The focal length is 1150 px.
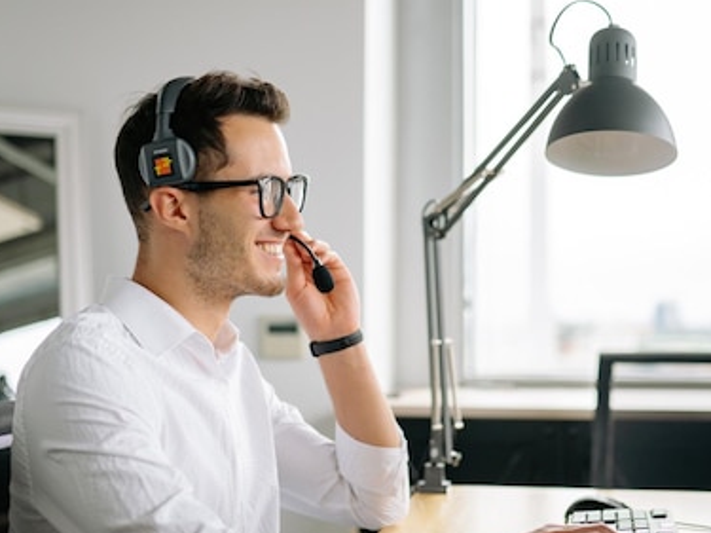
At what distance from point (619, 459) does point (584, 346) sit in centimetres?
56

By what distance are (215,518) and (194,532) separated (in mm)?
37

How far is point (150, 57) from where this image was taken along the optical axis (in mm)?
2909

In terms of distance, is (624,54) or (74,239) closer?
(624,54)

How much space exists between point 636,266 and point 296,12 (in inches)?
44.4

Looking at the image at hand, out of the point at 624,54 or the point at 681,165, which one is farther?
the point at 681,165

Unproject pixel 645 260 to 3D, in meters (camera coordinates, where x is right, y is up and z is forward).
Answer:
(0.78, 0.02, 3.08)

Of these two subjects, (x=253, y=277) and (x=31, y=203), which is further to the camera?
(x=31, y=203)

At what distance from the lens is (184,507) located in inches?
43.9

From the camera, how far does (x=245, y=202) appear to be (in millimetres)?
1486

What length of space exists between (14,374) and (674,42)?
1907 mm

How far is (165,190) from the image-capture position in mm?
1482

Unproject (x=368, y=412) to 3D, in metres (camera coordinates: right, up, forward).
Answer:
(0.02, -0.21, 1.63)

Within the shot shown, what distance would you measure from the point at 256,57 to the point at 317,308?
4.23 ft

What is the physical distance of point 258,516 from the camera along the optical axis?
58.9 inches

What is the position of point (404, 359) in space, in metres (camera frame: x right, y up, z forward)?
(0.13, -0.25, 3.12)

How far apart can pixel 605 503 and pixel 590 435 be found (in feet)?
3.41

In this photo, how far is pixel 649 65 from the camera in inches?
122

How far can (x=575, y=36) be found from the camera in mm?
3090

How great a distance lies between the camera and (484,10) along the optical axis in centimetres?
319

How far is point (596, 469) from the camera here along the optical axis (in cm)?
230
